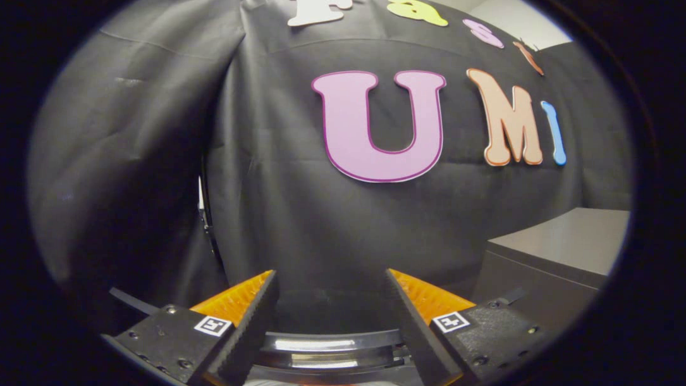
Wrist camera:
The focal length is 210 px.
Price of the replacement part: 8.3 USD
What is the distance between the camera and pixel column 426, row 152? 335 millimeters
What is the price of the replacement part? The replacement part costs 8.3 USD.
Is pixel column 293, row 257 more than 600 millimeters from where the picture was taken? No
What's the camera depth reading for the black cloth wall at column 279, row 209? 331 millimeters
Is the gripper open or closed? It is open.
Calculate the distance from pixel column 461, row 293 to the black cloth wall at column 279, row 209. 416 millimeters
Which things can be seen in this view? There are colourful cut-out letters, black fabric, a grey boxy surface and a gripper with two orange and black fingers.
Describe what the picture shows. A wide-angle view past a two-fingered gripper shows a black fabric backdrop decorated with large colourful letters, with a grey boxy surface at the right.
